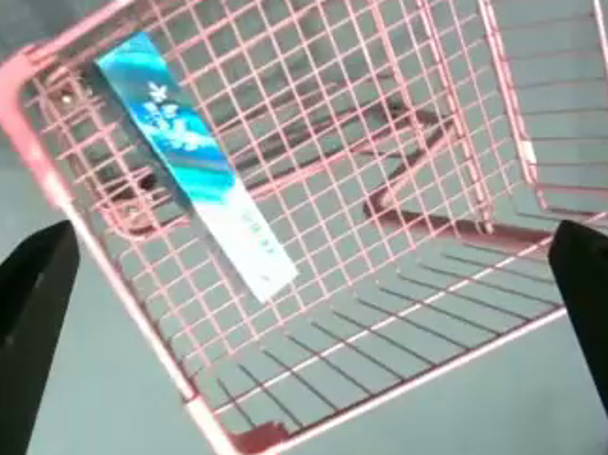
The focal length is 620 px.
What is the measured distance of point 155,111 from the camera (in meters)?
0.42

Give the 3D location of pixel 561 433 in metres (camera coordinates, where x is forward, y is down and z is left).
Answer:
(1.660, 0.556, -0.682)

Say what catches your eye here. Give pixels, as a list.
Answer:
- pink wire cart (418, 311)

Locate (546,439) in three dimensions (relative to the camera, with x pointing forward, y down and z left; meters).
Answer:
(1.645, 0.567, -0.637)

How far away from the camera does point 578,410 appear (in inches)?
64.93

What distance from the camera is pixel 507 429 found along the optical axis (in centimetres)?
157.4

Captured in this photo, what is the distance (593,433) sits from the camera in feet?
5.60

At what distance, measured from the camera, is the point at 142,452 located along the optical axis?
1.22 m

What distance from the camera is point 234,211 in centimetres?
45.7

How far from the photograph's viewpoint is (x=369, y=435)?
4.640ft

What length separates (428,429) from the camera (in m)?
1.47
